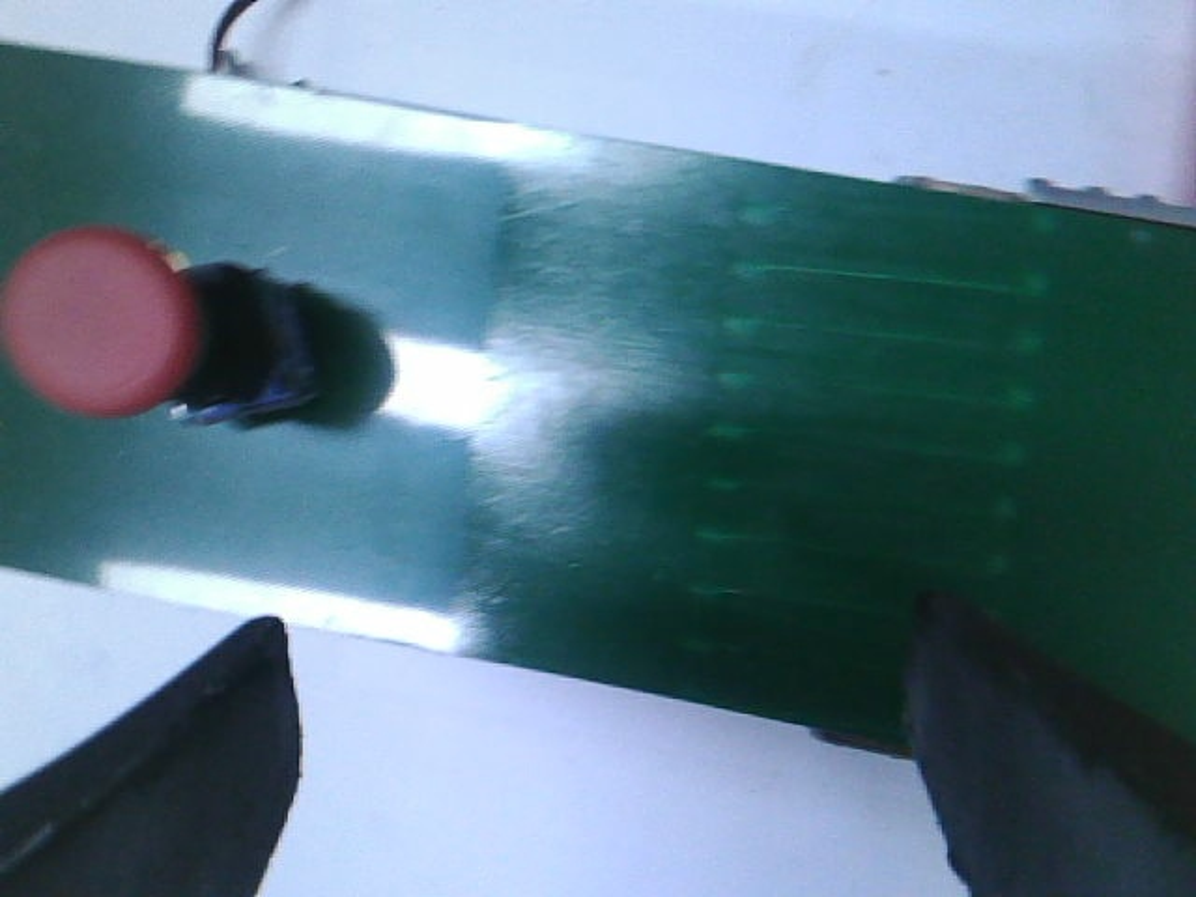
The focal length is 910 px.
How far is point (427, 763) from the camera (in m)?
0.319
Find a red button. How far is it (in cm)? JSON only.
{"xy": [101, 326], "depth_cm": 17.8}
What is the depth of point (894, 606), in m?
0.244
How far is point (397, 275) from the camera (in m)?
0.247
